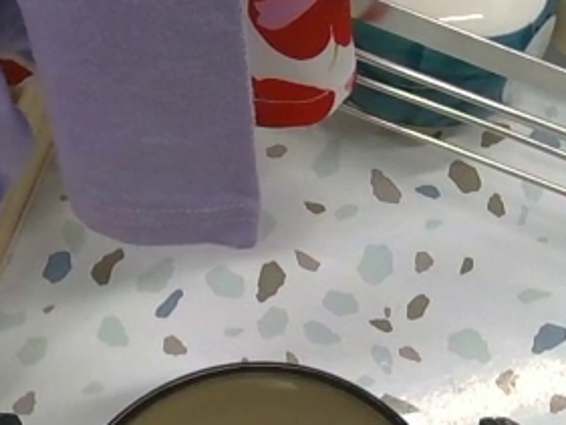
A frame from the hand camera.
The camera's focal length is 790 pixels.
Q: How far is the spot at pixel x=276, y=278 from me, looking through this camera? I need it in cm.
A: 35.7 centimeters.
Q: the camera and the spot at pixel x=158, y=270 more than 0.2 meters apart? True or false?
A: True.
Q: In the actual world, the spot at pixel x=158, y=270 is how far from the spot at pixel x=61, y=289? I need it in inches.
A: 1.7 inches.
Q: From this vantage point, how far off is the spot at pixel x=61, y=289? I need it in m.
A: 0.349 meters.
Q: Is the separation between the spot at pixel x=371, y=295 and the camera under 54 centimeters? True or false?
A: True.
